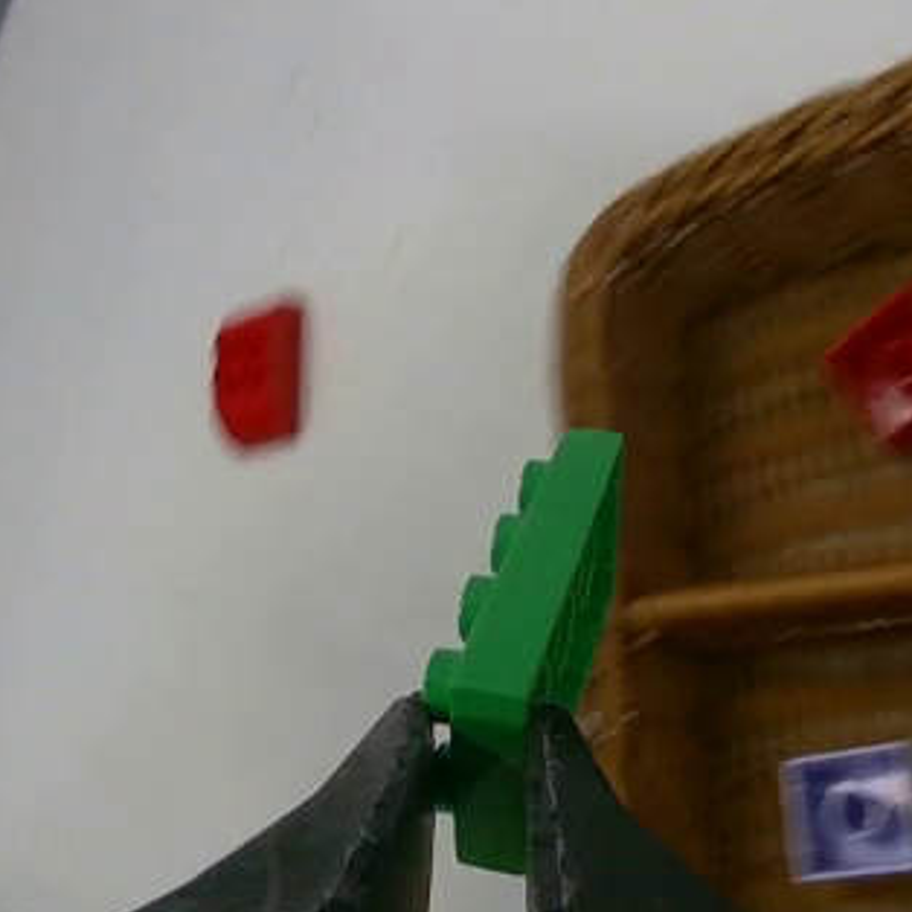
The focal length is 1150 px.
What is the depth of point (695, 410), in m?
0.35
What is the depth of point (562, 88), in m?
0.42
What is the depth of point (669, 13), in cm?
39.7
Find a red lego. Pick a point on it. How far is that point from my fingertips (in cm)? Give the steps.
Where the fingertips would meet: pixel (481, 731), depth ≈ 14.9 cm
Red lego: pixel (257, 347), depth ≈ 46.0 cm
Forward = object depth - fingertip depth = 46.0 - 14.9 = 31.1 cm
Right of the fingertips ≈ -10.2 cm
Down from the fingertips ≈ -11.6 cm
Straight-line distance = √(forward² + right² + down²) = √(31.1² + (-10.2)² + (-11.6)²) = 34.7 cm
